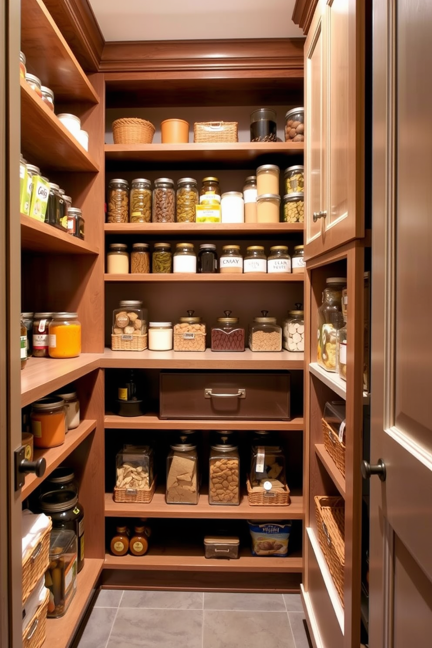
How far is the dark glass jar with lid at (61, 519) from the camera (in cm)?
154.0
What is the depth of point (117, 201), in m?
1.840
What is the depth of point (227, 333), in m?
1.833
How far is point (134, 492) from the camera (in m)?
1.732
